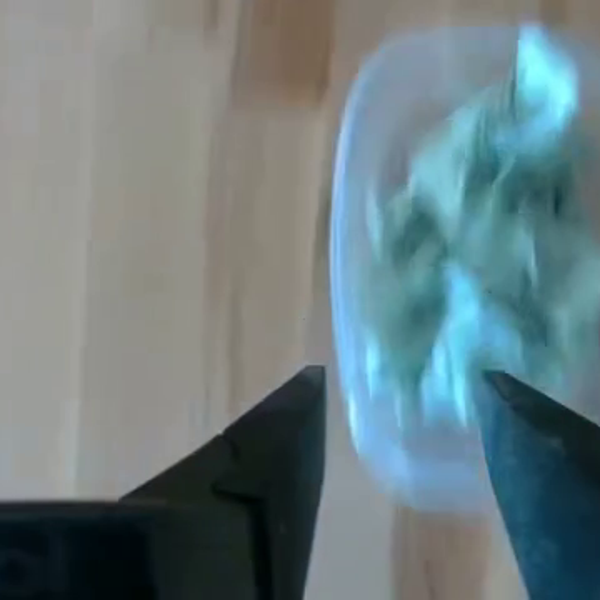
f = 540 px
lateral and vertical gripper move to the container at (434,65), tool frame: 0.02 m to the right, then 0.07 m up
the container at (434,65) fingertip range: 0.15 m
